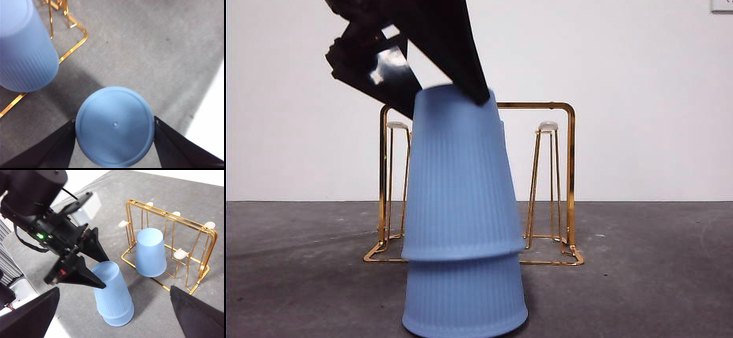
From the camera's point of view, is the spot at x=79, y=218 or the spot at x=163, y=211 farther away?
It's the spot at x=163, y=211.
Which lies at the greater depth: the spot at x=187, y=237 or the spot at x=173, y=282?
The spot at x=187, y=237 is further.
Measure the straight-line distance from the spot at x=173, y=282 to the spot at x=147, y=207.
Around 20.8cm, point to point.
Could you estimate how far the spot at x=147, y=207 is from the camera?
The spot at x=147, y=207 sits about 37.9cm away.
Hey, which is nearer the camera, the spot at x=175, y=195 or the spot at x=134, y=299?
The spot at x=134, y=299 is closer.
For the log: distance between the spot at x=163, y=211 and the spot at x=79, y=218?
Roughly 20.3cm.
